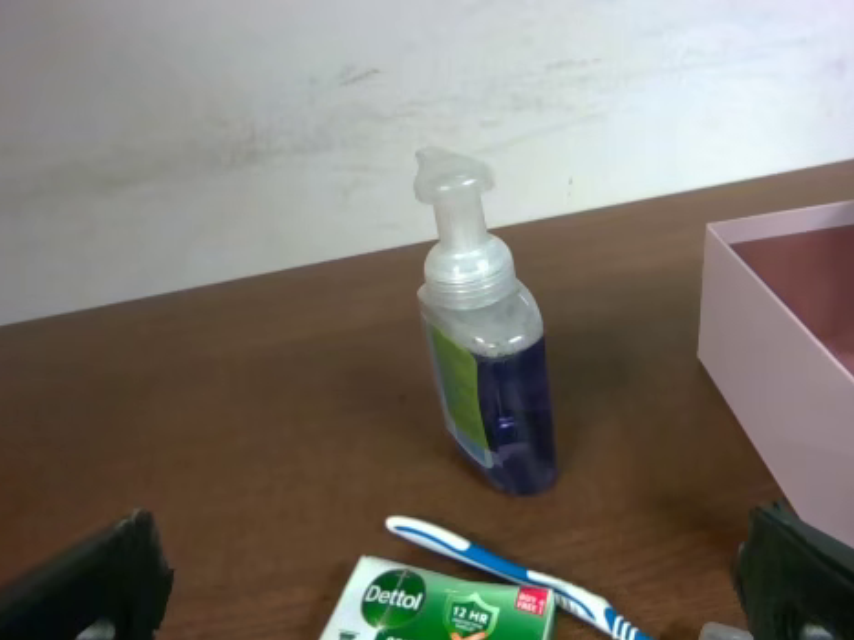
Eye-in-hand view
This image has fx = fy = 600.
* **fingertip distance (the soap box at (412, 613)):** 16 cm
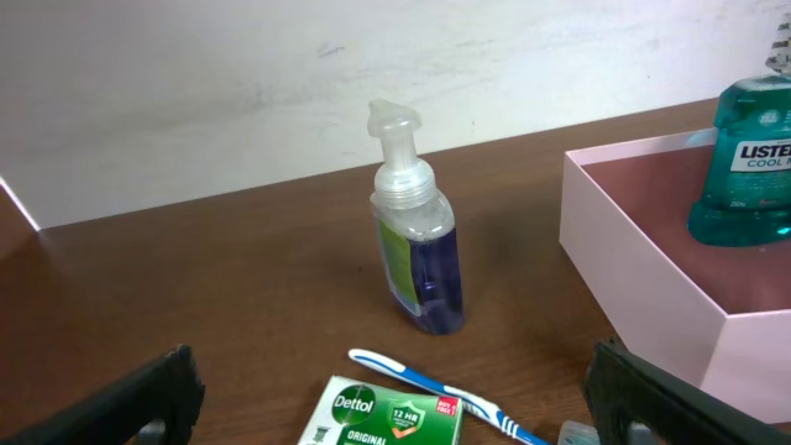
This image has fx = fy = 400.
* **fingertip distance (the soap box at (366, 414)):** 16 cm
